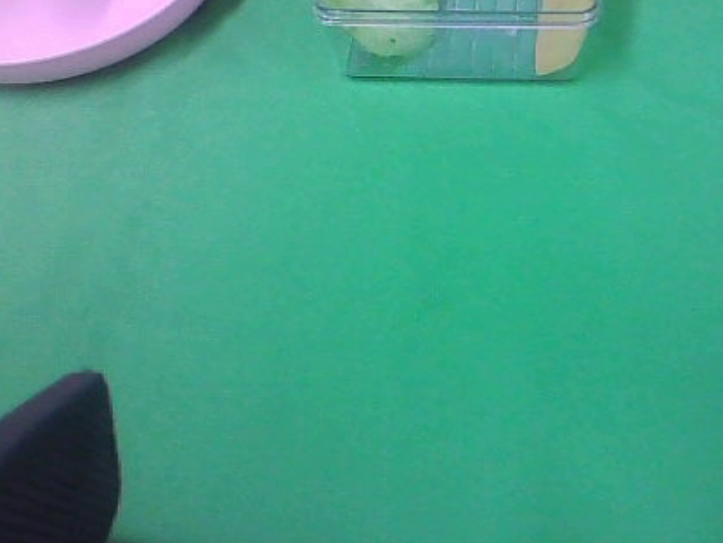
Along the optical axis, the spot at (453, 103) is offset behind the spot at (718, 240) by six centimetres.
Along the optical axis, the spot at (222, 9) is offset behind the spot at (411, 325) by eleven centimetres.
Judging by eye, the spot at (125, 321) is thirty-eight centimetres from the camera.
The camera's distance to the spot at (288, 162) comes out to forty-one centimetres.
